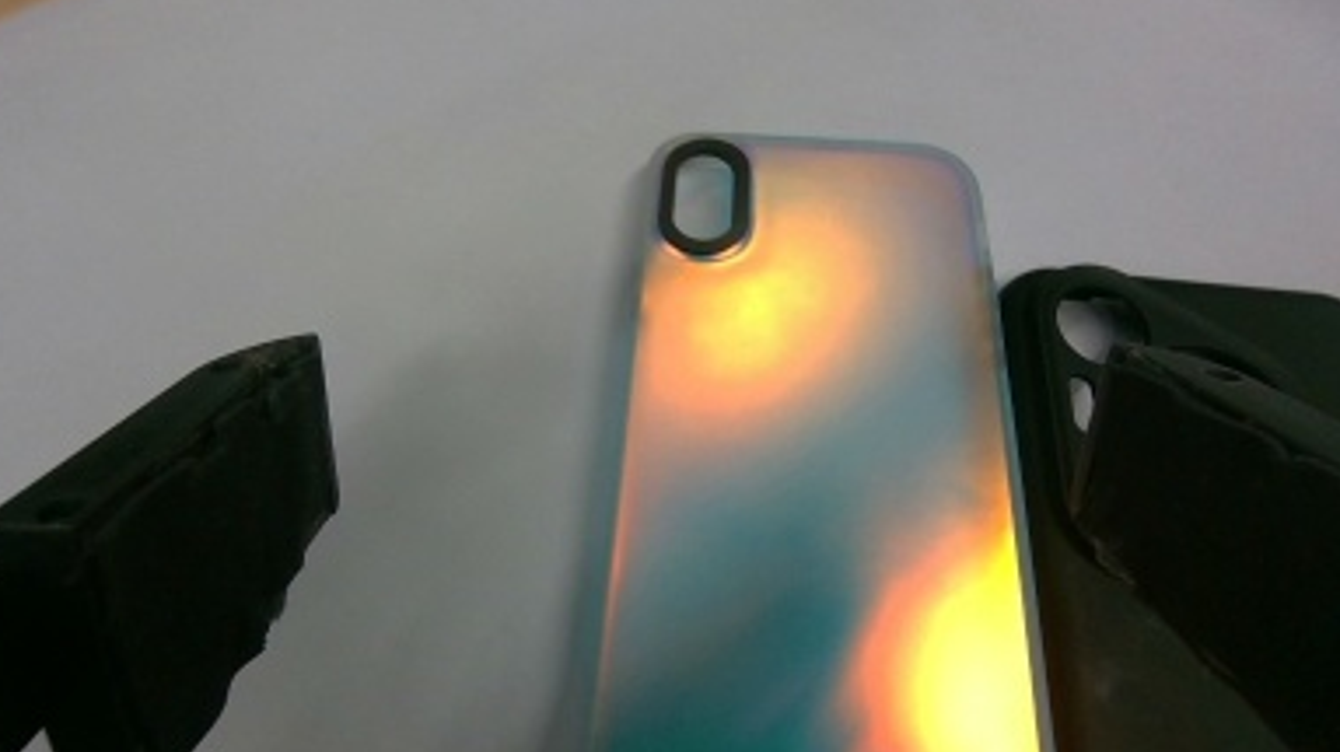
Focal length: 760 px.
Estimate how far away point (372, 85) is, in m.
0.197
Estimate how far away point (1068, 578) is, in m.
0.130
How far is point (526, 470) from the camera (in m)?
0.150
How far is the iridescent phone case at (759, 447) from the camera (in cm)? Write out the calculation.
Real size ≈ 7.3 cm
Edge pixels: (624, 447), (1009, 447)
Size in the image = 1009 - 624 = 385 px
Distance from the camera = focal length × real size / size in the image = 760 × 7.3 / 385 = 14.4 cm
